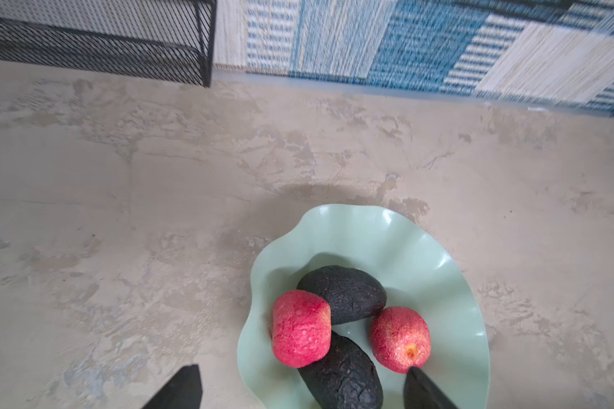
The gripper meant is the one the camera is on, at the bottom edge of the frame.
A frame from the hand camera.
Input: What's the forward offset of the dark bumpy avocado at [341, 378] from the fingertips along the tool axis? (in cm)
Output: The forward offset of the dark bumpy avocado at [341, 378] from the gripper's fingertips along the approach axis is 8.8 cm.
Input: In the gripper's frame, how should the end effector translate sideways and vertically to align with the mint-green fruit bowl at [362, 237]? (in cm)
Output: Aligning the claw with the mint-green fruit bowl at [362, 237] in the gripper's own frame takes 7.0 cm to the right and 5.5 cm down.
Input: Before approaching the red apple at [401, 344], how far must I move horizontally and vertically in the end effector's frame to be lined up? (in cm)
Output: To line the gripper up with the red apple at [401, 344] in its own frame, it should move 9.4 cm to the right and 11.5 cm down.
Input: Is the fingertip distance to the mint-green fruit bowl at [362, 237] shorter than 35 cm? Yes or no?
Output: yes
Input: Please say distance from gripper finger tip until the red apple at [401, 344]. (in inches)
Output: The Euclidean distance from the gripper fingertips to the red apple at [401, 344] is 7.4 in.
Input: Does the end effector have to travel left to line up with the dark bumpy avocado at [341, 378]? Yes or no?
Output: no
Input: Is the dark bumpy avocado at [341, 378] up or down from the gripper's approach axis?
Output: In the gripper's frame, pointing straight at the dark bumpy avocado at [341, 378] requires the gripper to move down.
